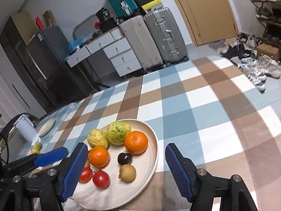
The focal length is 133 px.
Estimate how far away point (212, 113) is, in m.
0.217
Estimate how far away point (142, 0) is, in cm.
123.0
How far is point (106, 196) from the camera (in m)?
0.190
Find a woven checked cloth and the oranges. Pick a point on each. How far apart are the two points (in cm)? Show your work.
Woven checked cloth: pixel (217, 127), depth ≈ 19.0 cm
Oranges: pixel (136, 142), depth ≈ 21.8 cm
Offset in the image plane ≈ 14.4 cm
Depth offset = 21.8 − 19.0 = 2.8 cm
Distance = √(offset in the image plane² + depth offset²) = √(14.4² + 2.8²) = 14.7 cm
